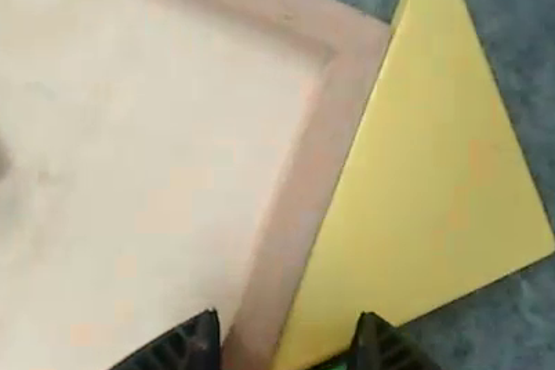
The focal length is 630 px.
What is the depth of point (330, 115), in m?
0.13
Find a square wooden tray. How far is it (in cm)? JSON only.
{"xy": [159, 94], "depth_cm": 12.9}
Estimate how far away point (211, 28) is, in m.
0.13
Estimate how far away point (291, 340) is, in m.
0.13
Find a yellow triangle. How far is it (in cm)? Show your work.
Position in the image: (435, 216)
Endpoints: (347, 157), (549, 228)
Size in pixels = √((549 - 347)² + (228 - 157)²) = 214 px
Real size ≈ 4.7 cm
Depth = focal length × real size / size in pixels = 630 × 4.7 / 214 = 13.8 cm
